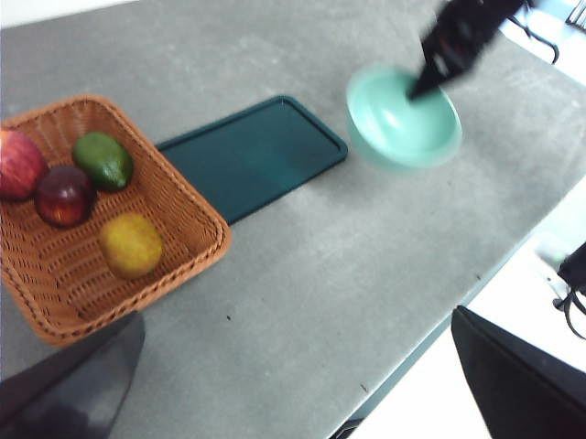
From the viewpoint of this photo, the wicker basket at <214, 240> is 17.3in away.
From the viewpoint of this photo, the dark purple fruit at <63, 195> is 17.0in away.
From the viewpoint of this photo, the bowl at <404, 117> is 21.1in away.
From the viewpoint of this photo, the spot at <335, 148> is 25.0in away.
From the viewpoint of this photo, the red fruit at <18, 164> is 17.3in away.
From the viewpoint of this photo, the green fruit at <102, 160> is 18.6in away.
